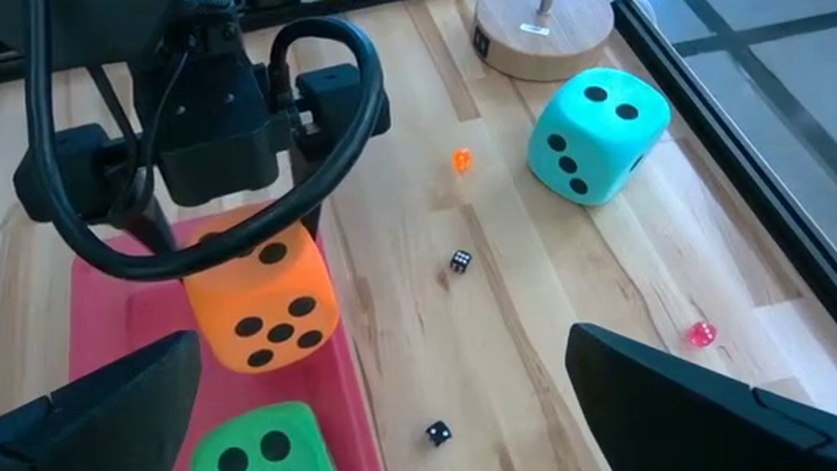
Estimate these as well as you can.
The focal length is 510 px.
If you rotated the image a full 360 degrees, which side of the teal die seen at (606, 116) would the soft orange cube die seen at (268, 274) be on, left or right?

left

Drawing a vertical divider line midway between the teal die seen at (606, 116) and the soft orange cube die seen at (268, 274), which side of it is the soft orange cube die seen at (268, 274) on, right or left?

left

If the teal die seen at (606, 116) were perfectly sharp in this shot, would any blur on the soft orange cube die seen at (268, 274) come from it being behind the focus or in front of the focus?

in front of the focus

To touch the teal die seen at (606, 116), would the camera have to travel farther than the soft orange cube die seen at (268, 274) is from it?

yes

